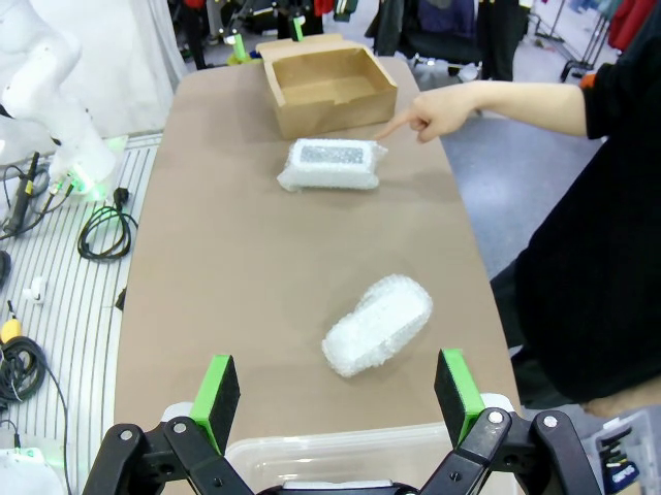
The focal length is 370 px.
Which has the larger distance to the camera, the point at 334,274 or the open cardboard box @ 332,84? Probably the open cardboard box @ 332,84.
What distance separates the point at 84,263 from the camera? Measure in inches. It's roughly 29.1 in from the lens.
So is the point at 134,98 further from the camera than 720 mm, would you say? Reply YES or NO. YES
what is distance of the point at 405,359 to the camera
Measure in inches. The point at 405,359 sits about 20.3 in away.
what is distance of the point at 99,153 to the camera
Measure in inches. It's about 31.3 in away.
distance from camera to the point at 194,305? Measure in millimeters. 552 mm from the camera.
